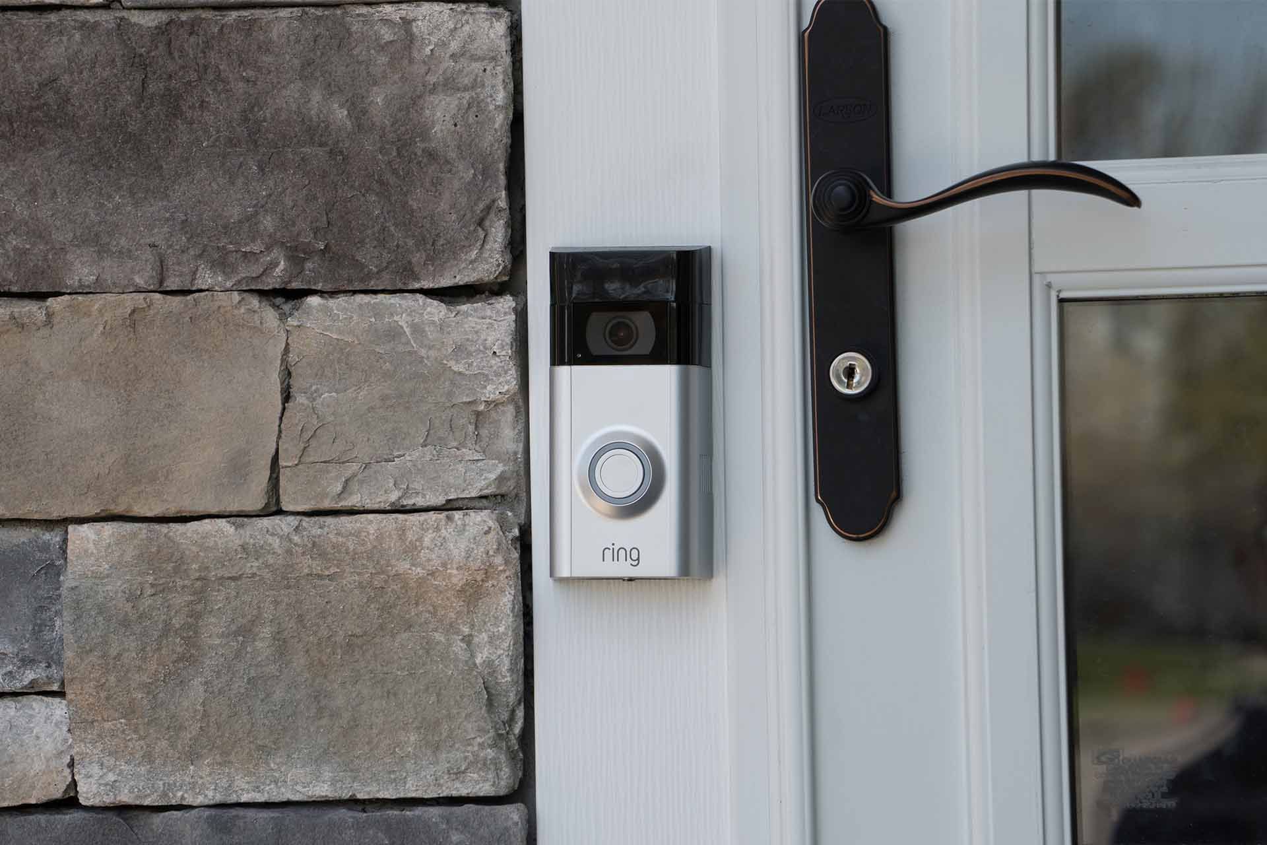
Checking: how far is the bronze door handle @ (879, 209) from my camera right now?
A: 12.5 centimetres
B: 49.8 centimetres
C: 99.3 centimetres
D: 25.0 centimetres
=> B: 49.8 centimetres
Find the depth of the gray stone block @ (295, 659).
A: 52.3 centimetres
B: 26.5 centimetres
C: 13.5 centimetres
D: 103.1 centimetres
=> A: 52.3 centimetres
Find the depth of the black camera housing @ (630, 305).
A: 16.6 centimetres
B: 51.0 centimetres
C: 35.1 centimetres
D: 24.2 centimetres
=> B: 51.0 centimetres
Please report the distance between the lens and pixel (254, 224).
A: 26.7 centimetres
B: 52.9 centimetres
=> B: 52.9 centimetres
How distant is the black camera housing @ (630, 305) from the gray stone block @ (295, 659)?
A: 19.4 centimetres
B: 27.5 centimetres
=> A: 19.4 centimetres
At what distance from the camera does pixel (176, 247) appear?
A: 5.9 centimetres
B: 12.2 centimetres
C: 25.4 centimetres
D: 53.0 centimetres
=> D: 53.0 centimetres
